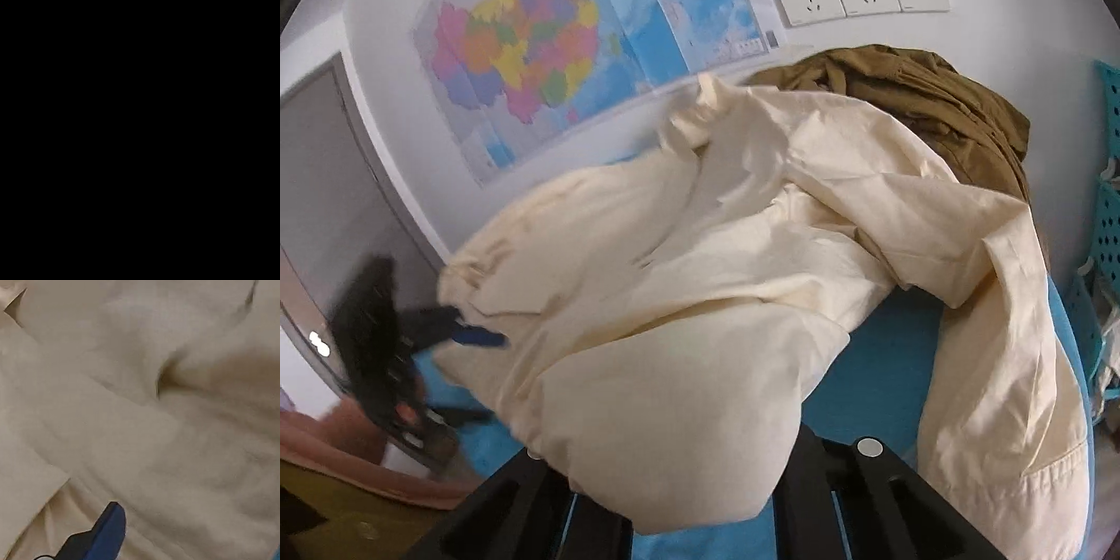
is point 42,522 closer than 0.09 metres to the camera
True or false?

false

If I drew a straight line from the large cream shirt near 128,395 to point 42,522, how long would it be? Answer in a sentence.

The distance separating the large cream shirt near 128,395 and point 42,522 is roughly 0.099 metres.

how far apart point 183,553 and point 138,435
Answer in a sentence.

The direct distance between point 183,553 and point 138,435 works out to 0.075 metres.

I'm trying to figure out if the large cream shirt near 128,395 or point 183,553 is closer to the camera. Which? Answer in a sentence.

Of the large cream shirt near 128,395 and point 183,553, the lower depth value goes to point 183,553.

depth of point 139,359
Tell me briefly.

The range from the camera to point 139,359 is 0.202 metres.

